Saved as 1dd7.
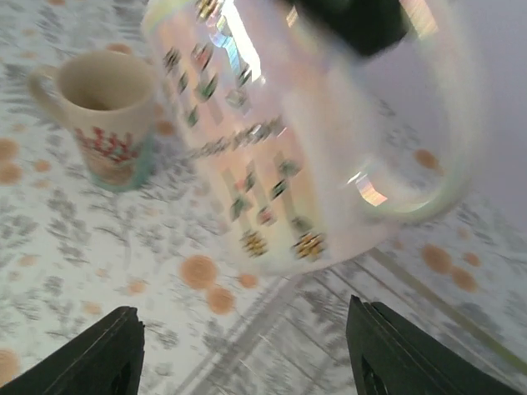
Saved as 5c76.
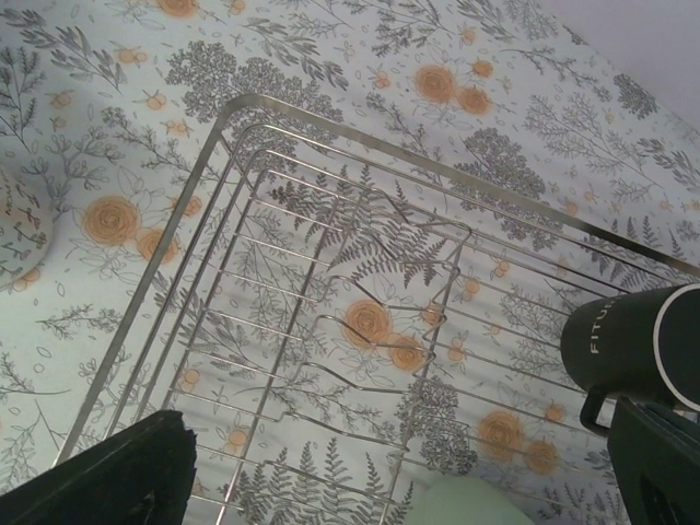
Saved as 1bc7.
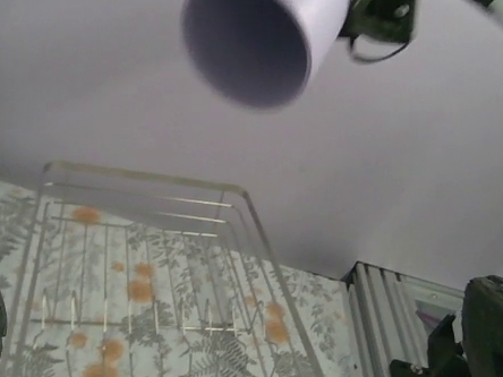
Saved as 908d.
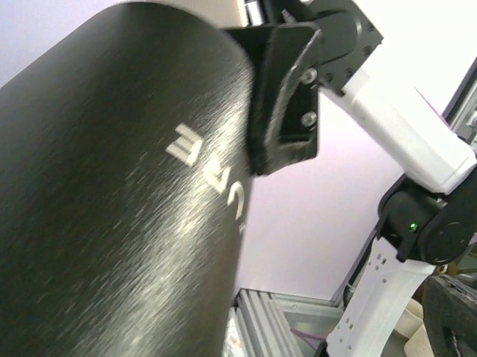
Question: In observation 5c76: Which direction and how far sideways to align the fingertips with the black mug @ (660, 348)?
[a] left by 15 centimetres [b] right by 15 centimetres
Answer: b

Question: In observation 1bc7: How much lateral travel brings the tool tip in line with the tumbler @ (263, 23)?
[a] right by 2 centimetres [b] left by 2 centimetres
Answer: a

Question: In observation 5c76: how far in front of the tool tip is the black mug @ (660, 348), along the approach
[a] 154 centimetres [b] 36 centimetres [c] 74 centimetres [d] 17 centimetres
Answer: d

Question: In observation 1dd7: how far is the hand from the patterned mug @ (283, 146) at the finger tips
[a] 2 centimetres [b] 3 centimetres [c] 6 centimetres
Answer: c

